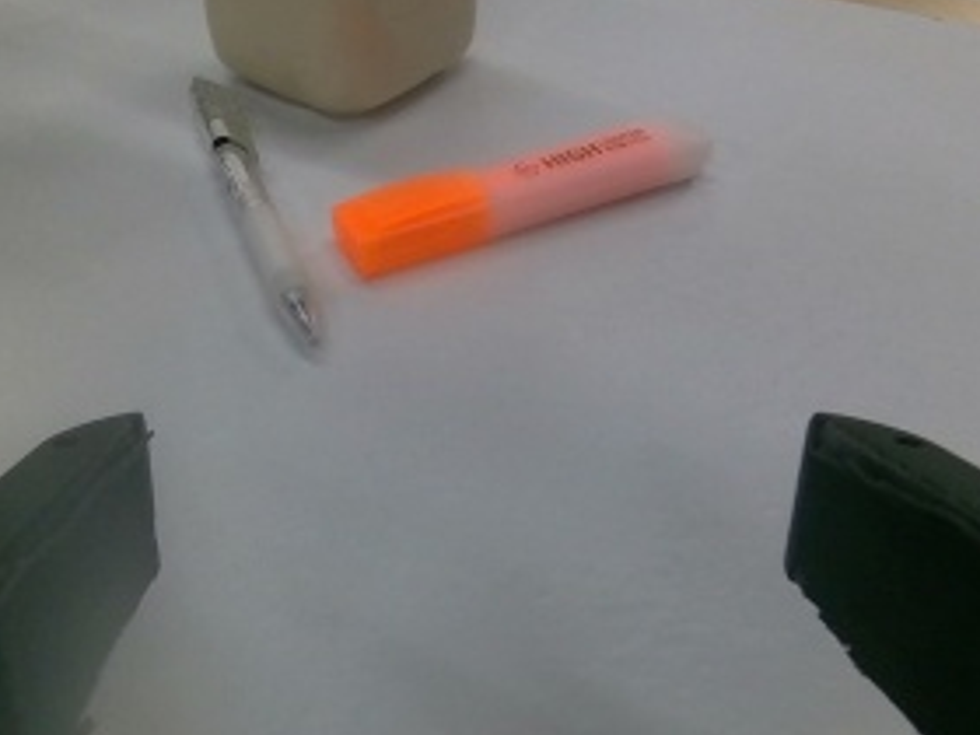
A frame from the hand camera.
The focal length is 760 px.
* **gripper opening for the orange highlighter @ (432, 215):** 2.1 centimetres.
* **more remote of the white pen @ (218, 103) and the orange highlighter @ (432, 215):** The white pen.
